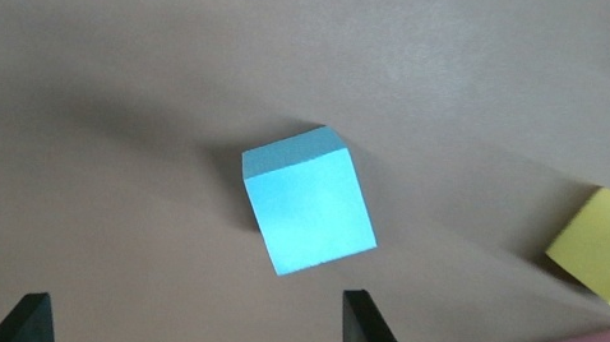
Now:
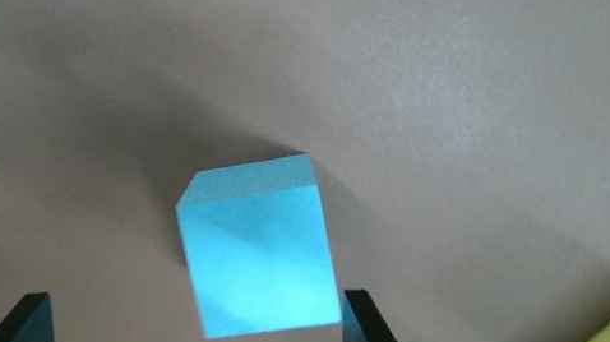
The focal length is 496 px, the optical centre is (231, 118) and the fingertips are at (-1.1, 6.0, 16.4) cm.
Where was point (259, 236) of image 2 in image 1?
[307, 195]
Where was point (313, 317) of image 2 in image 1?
[355, 247]
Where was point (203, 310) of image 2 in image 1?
[273, 255]
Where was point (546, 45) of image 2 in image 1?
[501, 16]
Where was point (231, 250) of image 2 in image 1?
[288, 208]
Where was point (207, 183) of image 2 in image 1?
[257, 159]
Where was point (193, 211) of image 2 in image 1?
[255, 181]
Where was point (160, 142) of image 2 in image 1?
[208, 131]
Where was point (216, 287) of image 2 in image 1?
[281, 237]
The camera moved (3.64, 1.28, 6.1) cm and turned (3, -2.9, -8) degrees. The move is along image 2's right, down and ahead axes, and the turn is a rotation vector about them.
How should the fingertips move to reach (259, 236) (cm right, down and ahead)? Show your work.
In image 1: (307, 195)
Lens distortion: small
Without the rotation = (307, 195) rotated by (-3, 2.9, 8) degrees = (320, 234)
Parallax in x = 320 - 259 = 61 px
Pixels from centre = 320 - 231 = 89 px
Depth = (focal length * move right - pixels from centre * move ahead) / parallax = (496 * 3.64 - 89 * 6.1) / 61 = (1805.44 - 542.9) / 61 = 1262.54 / 61 = 20.7 cm
Right of the camera = (x - centre x) * depth / focal length = (259 - 231) * 20.7 / 496 = 1.2 cm
Down from the camera = (y - centre y) * depth / focal length = (236 - 118) * 20.7 / 496 = 4.9 cm
From the fingertips = (right, down, depth) - fingertips = (1.2, 4.9, 20.7) - (-1.1, 6.0, 16.4) = (2.3, -1.1, 4.3) cm
Between the fingers? no
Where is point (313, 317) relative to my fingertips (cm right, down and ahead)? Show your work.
In image 1: (355, 247)
Lens distortion: small
Without the rotation = (355, 247) rotated by (-3, 2.9, 8) degrees = (363, 295)
Parallax in x = 363 - 313 = 50 px
Pixels from centre = 363 - 231 = 132 px
Depth = (focal length * move right - pixels from centre * move ahead) / parallax = (496 * 3.64 - 132 * 6.1) / 50 = (1805.44 - 805.2) / 50 = 1000.24 / 50 = 20.0 cm
Right of the camera = (x - centre x) * depth / focal length = (313 - 231) * 20.0 / 496 = 3.3 cm
Down from the camera = (y - centre y) * depth / focal length = (317 - 118) * 20.0 / 496 = 8.0 cm
From the fingertips = (right, down, depth) - fingertips = (3.3, 8.0, 20.0) - (-1.1, 6.0, 16.4) = (4.4, 2.0, 3.6) cm
Between the fingers? no
